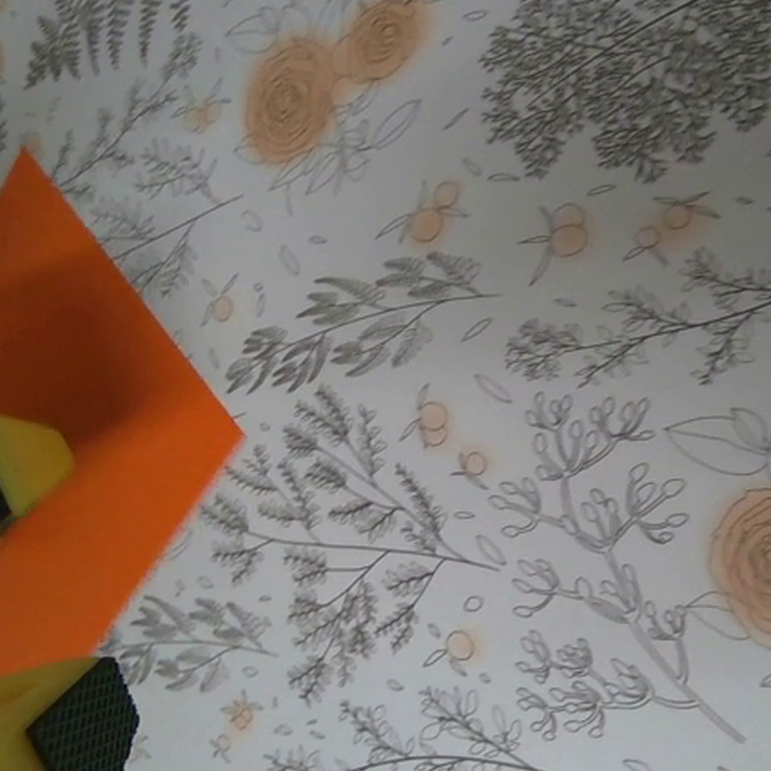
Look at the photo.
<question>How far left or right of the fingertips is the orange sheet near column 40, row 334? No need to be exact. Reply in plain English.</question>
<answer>The lateral move that lines the hand up with the orange sheet is 19 cm left.</answer>
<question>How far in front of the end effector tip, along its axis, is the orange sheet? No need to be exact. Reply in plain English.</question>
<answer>Depth-wise, along the approach, the orange sheet lies in front of the fingers by 23 cm.</answer>
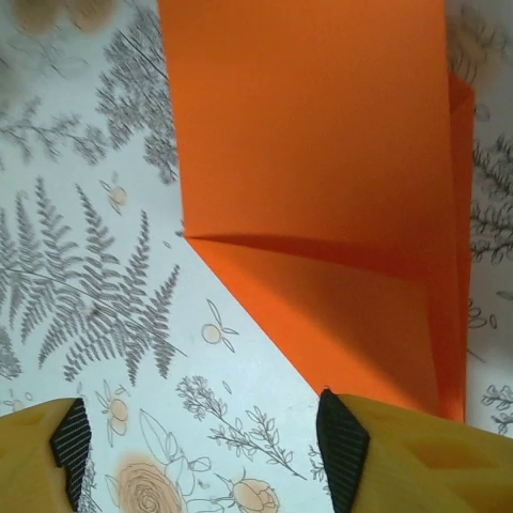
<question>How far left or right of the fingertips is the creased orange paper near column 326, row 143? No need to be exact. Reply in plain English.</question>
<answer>The lateral move that lines the hand up with the creased orange paper is 4 cm right.</answer>
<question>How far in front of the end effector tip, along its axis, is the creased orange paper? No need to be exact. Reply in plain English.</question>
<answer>Depth-wise, along the approach, the creased orange paper lies in front of the fingers by 7 cm.</answer>
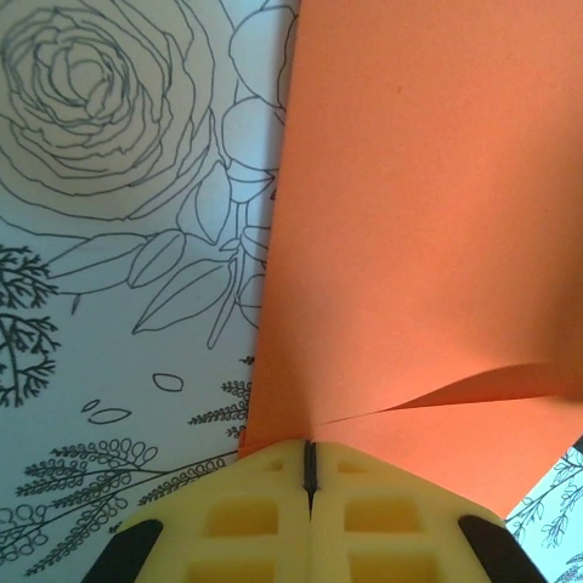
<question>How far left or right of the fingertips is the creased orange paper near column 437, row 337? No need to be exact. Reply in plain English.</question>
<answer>The lateral move that lines the hand up with the creased orange paper is 3 cm right.</answer>
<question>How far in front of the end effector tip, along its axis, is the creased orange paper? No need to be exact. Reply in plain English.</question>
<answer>Depth-wise, along the approach, the creased orange paper lies in front of the fingers by 2 cm.</answer>
